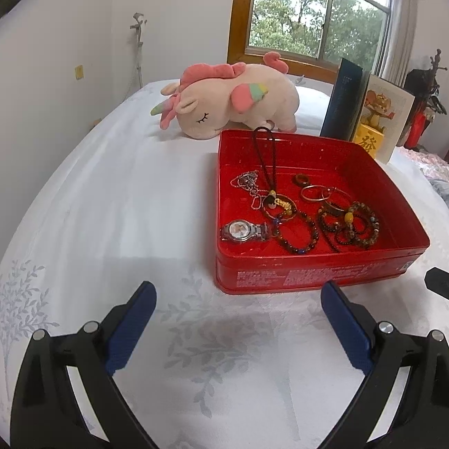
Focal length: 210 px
What is the real-world size of the watch at (238,231) at its longest? Answer in mm. Roughly is fine. Answer: Roughly 54 mm.
Which would the camera see as farther away: the pink plush toy at (255,95) or the watch at (238,231)? Answer: The pink plush toy.
